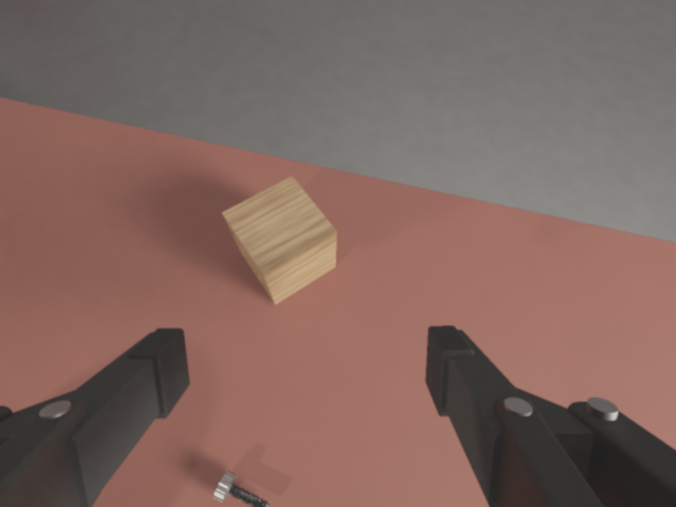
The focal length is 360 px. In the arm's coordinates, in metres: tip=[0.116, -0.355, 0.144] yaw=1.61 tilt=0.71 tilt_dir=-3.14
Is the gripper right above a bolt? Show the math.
Bolt: at (237, 491)
Where the gripper would land, going straight down: (314, 382)
Offset right in the image ≈ -0.027 m
Offset up in the image ≈ -0.038 m
Image right, in the arm's axes = (cos(yaw), sin(yaw)) = (cos(1.61), sin(1.61)) = (-0.039, 0.999)
Image up, in the arm's axes = (-sin(yaw), cos(yaw)) = (-0.999, -0.039)
Move = offset right * image right + offset up * image up = -0.027 * (-0.039, 0.999) + (-0.038) * (-0.999, -0.039) = (0.039, -0.025) m
Target = tip + move = (0.116, -0.355) + (0.039, -0.025) = (0.155, -0.380) m
Length of the move = sqrt(0.039^2 + (-0.025)^2) = 0.046 m
Lined up (within 0.02 m)? 0.046 >= 0.02, so no
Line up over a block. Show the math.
Block: at (283, 238)
Where the gripper would land, going straight down: (314, 382)
Offset right in the image ≈ -0.012 m
Offset up in the image ≈ 0.053 m
Image right, in the arm's axes = (cos(yaw), sin(yaw)) = (cos(1.61), sin(1.61)) = (-0.039, 0.999)
Image up, in the arm's axes = (-sin(yaw), cos(yaw)) = (-0.999, -0.039)
Move = offset right * image right + offset up * image up = -0.012 * (-0.039, 0.999) + 0.053 * (-0.999, -0.039) = (-0.052, -0.014) m
Target = tip + move = (0.116, -0.355) + (-0.052, -0.014) = (0.064, -0.369) m
Length of the move = sqrt((-0.052)^2 + (-0.014)^2) = 0.054 m
Lined up to begin with (within 0.02 m)? 0.054 >= 0.02, so no
